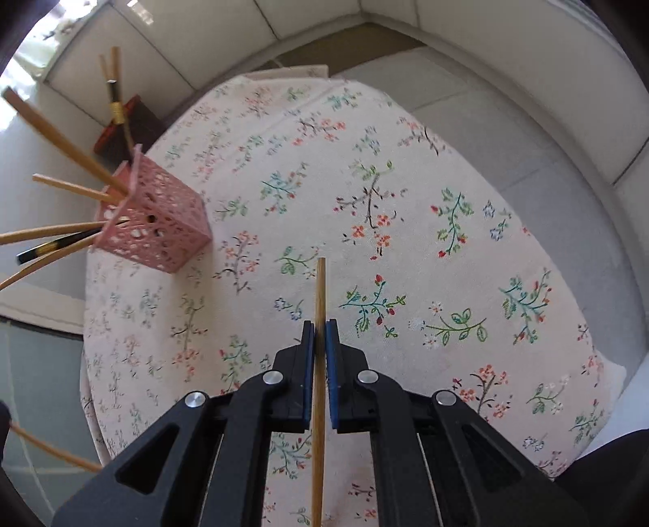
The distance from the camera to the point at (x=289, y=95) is 0.251 meters.
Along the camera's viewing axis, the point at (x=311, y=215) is 0.195 meters out.
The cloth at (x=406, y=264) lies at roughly 0.161 meters from the camera.
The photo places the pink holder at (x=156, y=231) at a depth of 0.179 meters.
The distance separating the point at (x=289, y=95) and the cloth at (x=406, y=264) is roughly 0.246 meters.
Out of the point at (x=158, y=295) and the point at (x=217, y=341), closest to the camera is the point at (x=217, y=341).
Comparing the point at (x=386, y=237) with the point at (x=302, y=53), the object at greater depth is the point at (x=302, y=53).
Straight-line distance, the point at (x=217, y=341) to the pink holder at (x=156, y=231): 0.108 meters.
